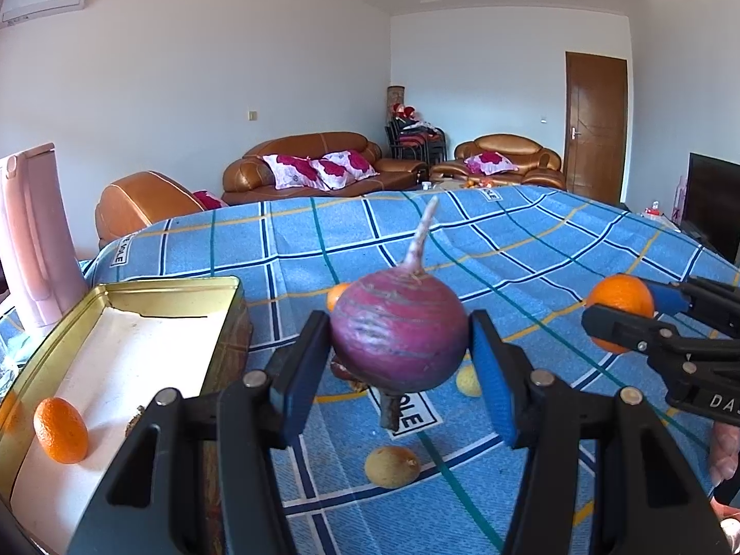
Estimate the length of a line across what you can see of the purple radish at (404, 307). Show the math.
Physical size ≈ 4.4 cm
Edge pixels: (370, 273), (460, 362)
Size in pixels = √((460 − 370)² + (362 − 273)²) = 127 px
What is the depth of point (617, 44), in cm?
285.2
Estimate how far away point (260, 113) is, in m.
2.633
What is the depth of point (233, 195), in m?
2.325
